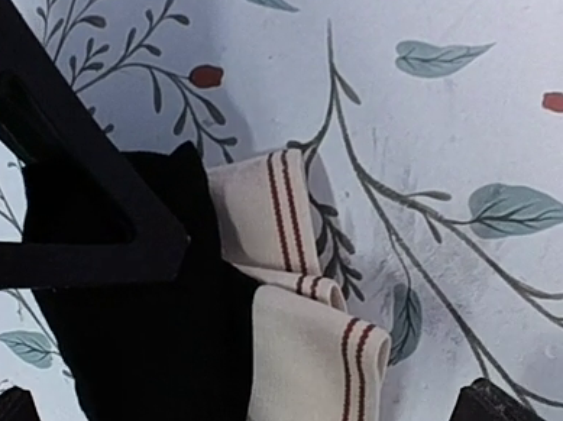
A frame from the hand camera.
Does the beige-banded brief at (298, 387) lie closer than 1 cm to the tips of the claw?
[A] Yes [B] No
B
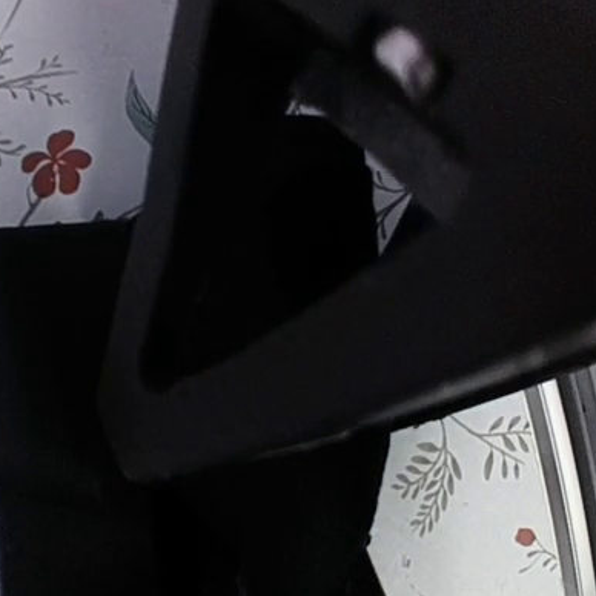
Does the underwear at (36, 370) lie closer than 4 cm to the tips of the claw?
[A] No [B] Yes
A
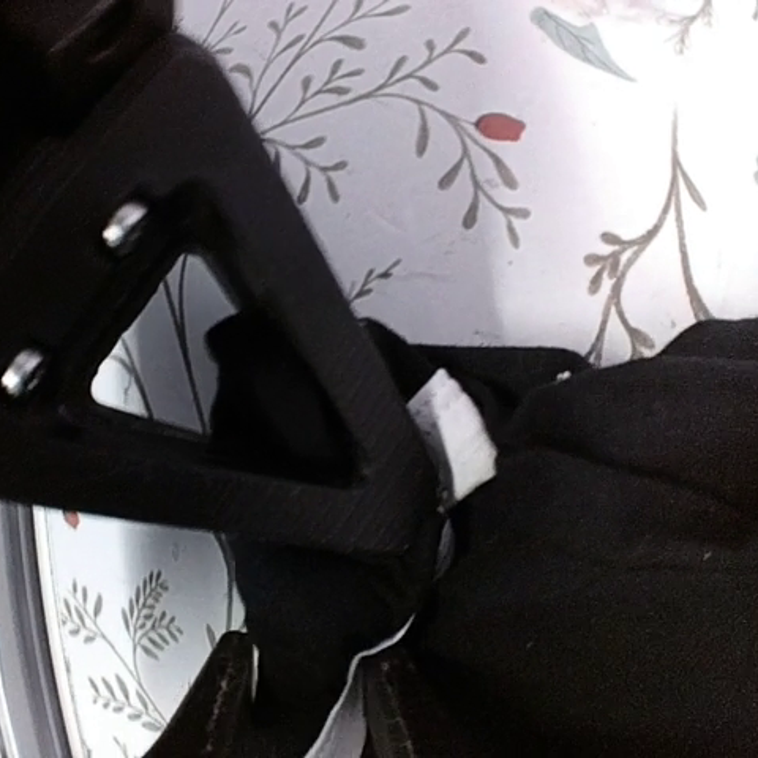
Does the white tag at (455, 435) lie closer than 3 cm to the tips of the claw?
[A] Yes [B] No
B
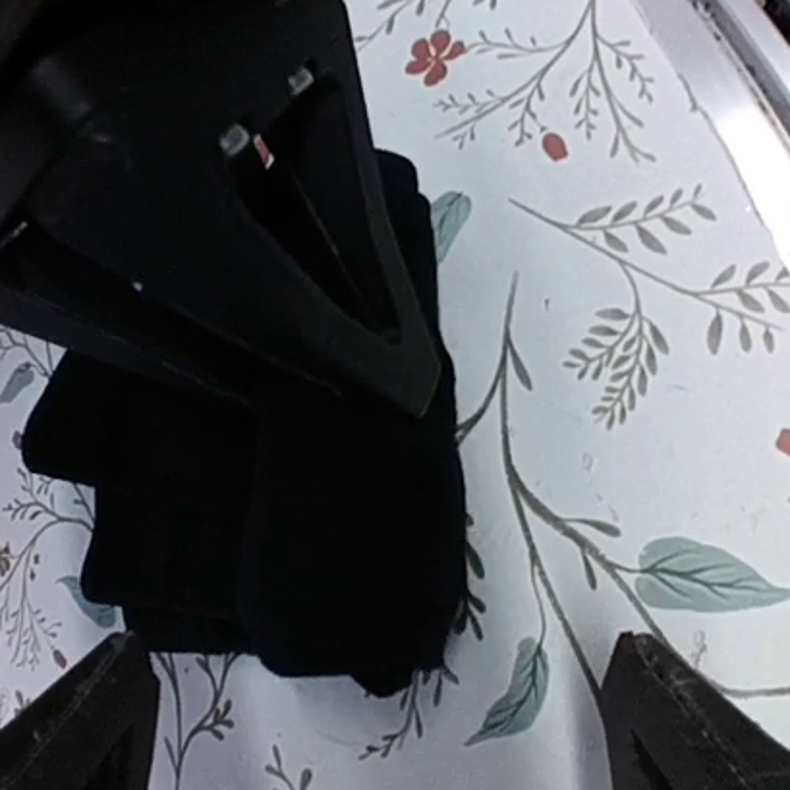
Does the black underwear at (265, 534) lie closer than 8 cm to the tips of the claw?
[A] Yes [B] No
A
